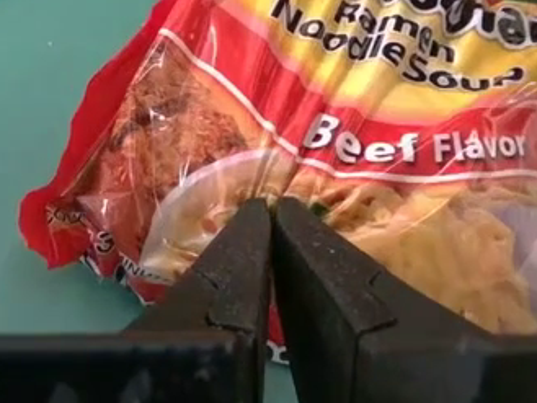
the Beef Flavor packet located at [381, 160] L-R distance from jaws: 2.4 cm to the right
